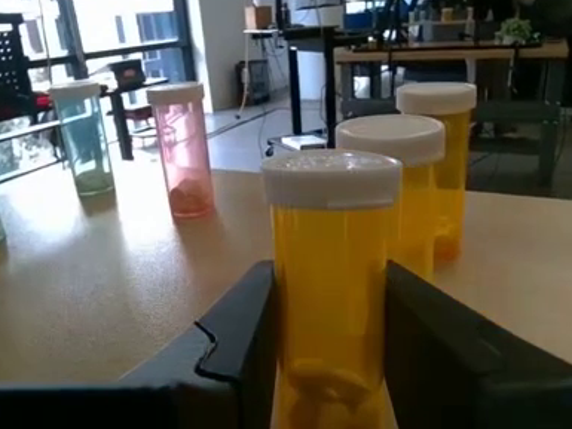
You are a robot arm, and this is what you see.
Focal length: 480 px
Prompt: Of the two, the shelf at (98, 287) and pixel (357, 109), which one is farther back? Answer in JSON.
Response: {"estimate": "pixel (357, 109)"}

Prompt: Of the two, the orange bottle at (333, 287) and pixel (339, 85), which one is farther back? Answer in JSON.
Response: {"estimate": "pixel (339, 85)"}

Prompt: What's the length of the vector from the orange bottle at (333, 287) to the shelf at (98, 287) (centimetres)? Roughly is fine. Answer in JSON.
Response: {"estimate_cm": 12}

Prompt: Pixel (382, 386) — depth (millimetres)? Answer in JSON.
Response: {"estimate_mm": 95}

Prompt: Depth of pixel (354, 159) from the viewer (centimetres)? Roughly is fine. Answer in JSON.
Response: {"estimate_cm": 9}

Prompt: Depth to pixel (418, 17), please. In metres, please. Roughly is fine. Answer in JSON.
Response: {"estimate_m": 2.93}

